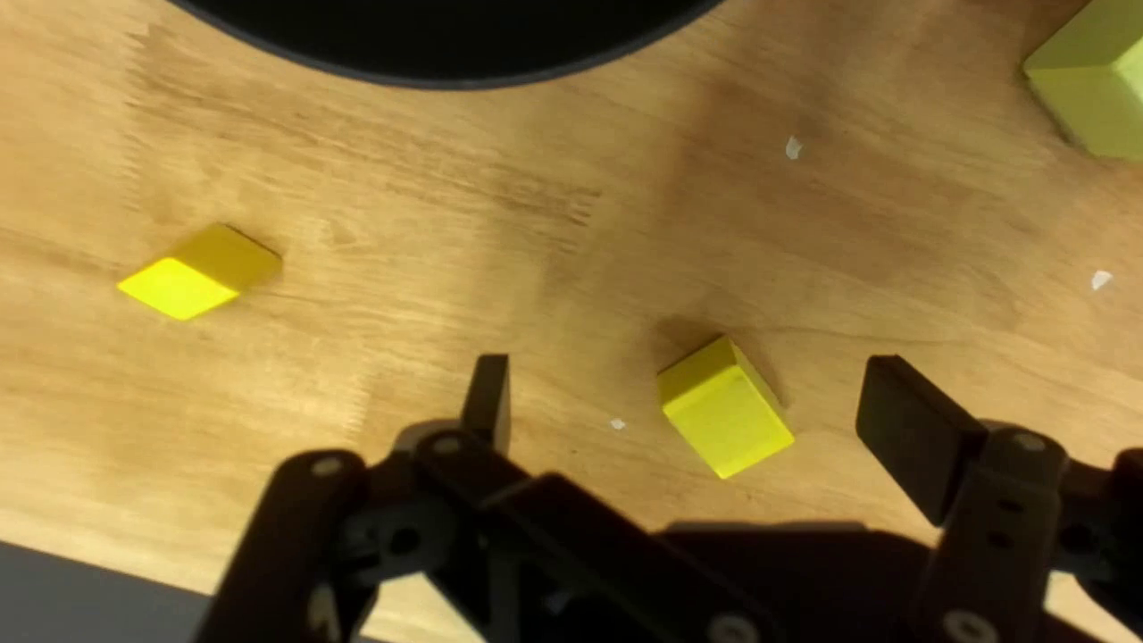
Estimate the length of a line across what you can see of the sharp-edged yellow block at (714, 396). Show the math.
Physical size ≈ 4.1 cm
Opposite edges: (688, 355), (756, 462)
Size in the image = √((756 − 688)² + (462 − 355)²) = 127 px
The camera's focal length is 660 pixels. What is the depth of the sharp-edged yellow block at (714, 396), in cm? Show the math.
Depth = focal length × physical size ÷ size in the image = 660 × 4.1 ÷ 127 = 21.3 cm
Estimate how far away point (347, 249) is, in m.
0.205
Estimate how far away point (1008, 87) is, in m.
0.176
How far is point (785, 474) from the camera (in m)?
0.239
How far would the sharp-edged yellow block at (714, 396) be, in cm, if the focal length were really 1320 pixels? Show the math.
Depth = focal length × physical size ÷ size in the image = 1320 × 4.1 ÷ 127 = 42.6 cm
